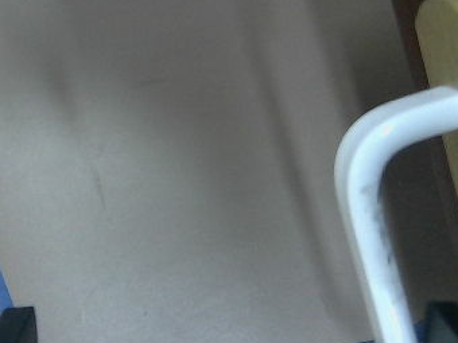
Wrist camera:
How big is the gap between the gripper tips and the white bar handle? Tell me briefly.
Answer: The gap from the gripper tips to the white bar handle is around 6.5 cm.
